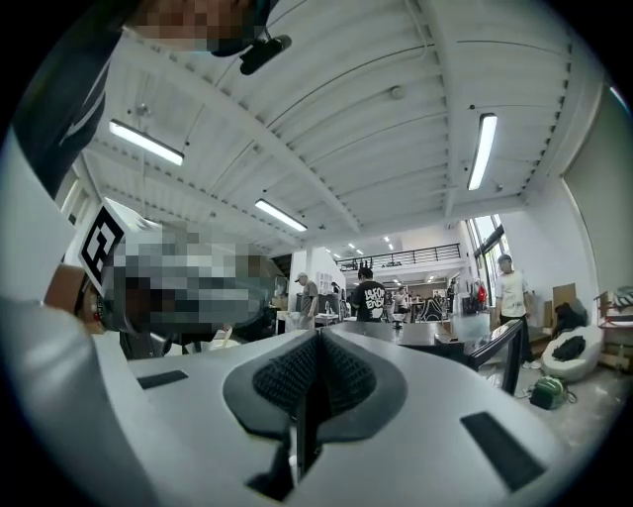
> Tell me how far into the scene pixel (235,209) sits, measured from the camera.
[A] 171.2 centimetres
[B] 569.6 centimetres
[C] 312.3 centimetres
C
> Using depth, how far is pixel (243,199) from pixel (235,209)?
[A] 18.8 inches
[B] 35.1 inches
A
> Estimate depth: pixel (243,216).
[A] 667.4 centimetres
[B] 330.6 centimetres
B
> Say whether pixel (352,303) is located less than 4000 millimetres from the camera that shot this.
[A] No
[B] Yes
B
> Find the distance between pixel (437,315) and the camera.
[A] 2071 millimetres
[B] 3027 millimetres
A
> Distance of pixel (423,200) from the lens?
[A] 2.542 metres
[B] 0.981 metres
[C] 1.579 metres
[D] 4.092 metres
A
